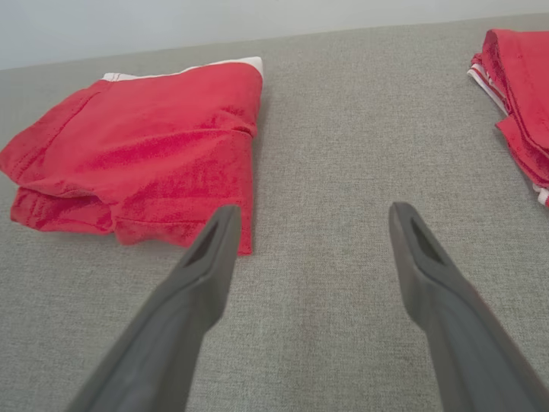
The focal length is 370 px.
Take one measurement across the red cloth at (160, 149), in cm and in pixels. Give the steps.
Actual size ≈ 16.5 cm
Endpoints: (11, 140), (250, 156)
Size in pixels = √((250 - 11)² + (156 - 140)²) = 240 px
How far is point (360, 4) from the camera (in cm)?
55.3
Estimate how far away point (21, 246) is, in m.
0.254
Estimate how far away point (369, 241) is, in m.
0.223
